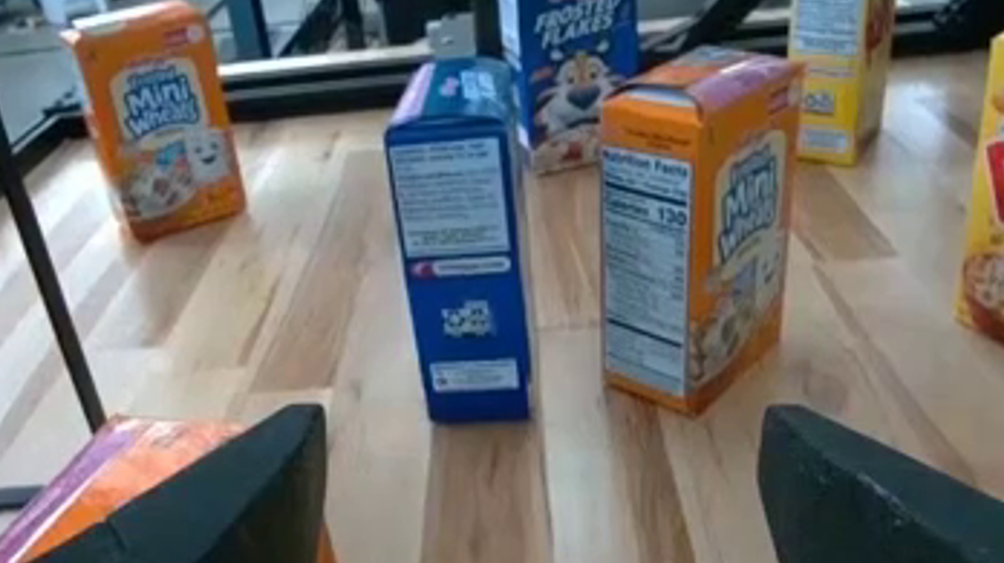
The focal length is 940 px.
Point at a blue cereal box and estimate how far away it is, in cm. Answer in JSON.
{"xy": [454, 177], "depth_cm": 31.9}
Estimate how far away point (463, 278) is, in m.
0.34
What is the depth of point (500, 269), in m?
0.33
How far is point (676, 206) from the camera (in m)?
0.32
